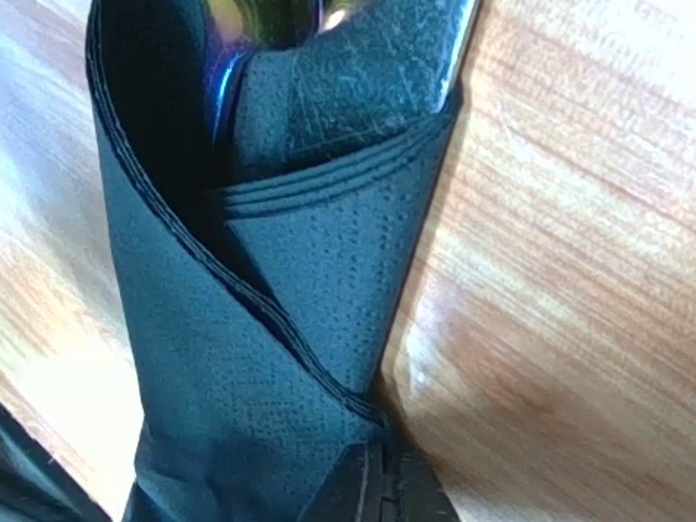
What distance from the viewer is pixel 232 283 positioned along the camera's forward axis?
13.3 cm

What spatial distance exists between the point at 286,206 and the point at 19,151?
113 mm

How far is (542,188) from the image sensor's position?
93mm

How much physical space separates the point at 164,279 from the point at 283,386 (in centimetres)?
2.4

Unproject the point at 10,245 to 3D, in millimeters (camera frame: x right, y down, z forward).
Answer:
(-91, -4, 261)

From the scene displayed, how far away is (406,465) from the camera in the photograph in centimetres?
13.0

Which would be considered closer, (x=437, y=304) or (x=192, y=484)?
(x=437, y=304)

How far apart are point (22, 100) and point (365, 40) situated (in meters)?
0.113

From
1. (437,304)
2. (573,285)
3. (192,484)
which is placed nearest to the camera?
(573,285)

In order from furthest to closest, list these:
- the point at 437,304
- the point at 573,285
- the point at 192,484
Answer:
1. the point at 192,484
2. the point at 437,304
3. the point at 573,285

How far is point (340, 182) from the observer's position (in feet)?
0.359

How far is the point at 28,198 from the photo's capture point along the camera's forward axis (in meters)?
0.224

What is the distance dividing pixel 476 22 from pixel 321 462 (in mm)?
83

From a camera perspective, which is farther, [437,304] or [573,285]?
[437,304]

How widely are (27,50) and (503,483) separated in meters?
0.113

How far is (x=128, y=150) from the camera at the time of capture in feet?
0.423

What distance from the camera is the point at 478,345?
0.381 ft

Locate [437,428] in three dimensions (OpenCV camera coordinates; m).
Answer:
(0.013, 0.025, 0.135)

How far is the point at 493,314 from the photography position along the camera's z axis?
11.1cm

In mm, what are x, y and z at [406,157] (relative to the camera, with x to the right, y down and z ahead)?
(6, -11, 101)

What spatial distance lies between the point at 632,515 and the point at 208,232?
6.7 centimetres

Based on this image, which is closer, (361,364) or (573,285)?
(573,285)

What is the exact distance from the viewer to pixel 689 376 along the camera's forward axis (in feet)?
0.300
